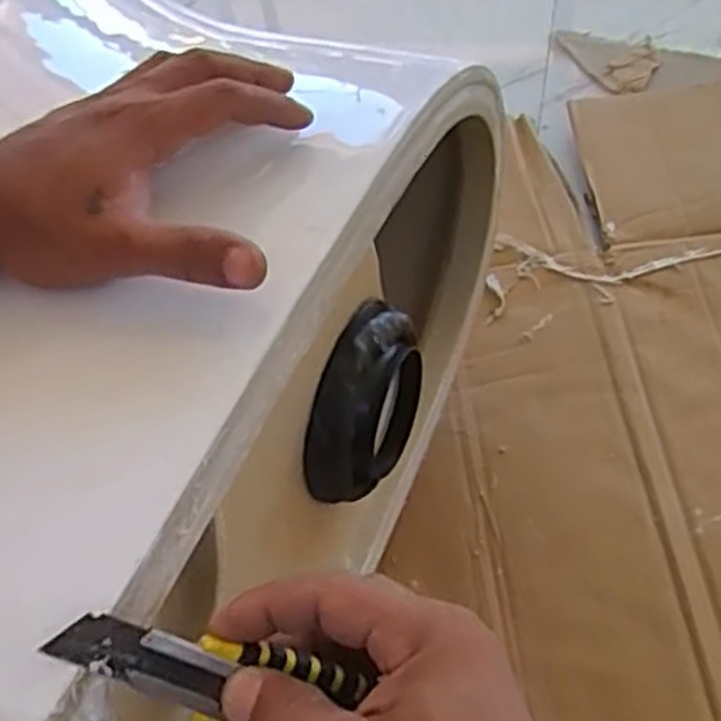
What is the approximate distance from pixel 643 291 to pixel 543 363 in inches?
4.07

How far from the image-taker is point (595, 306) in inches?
26.86

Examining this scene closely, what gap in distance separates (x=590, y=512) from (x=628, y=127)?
0.372m

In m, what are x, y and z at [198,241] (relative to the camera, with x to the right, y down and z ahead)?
(-0.063, -0.047, 0.332)

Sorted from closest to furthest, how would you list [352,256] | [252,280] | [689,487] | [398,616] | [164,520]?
[398,616]
[164,520]
[252,280]
[352,256]
[689,487]

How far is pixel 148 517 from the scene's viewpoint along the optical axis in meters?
0.305

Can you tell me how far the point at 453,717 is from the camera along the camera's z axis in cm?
25.0

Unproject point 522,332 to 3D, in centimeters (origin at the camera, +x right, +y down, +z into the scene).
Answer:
(13.0, -2.3, 68.2)

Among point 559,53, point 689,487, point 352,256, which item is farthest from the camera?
point 559,53

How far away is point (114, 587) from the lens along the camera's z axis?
0.960 ft

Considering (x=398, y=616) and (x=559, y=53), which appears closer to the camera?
(x=398, y=616)

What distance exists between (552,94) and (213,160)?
1.734ft

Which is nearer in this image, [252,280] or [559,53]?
[252,280]

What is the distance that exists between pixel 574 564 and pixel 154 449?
348 millimetres

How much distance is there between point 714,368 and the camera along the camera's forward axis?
2.092 ft

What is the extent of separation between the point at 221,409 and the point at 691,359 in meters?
0.441

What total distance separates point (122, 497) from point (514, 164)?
0.564 metres

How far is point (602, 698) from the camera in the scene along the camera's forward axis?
529 mm

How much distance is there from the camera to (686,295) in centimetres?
67.4

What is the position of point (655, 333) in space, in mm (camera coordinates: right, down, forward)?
(228, -21, 660)

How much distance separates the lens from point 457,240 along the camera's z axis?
1.974 feet

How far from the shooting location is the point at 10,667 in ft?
0.916

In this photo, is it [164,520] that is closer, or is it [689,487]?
[164,520]
